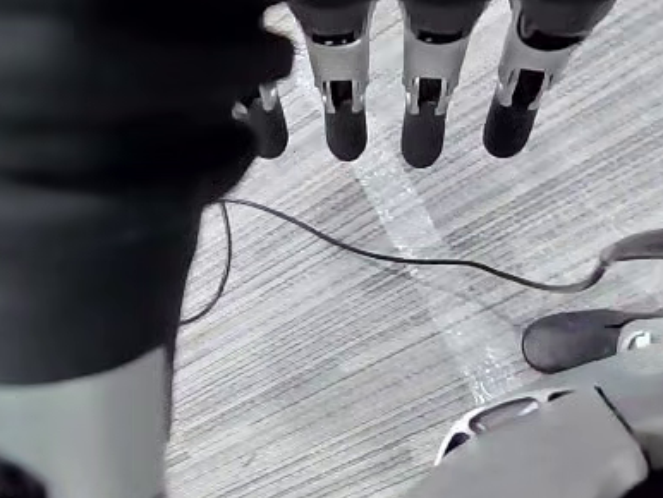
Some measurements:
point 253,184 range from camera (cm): 66.5
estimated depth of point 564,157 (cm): 55.7
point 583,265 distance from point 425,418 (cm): 23.7
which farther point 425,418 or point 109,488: point 425,418
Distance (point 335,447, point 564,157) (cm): 41.5
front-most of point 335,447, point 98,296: point 98,296
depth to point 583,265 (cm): 54.5
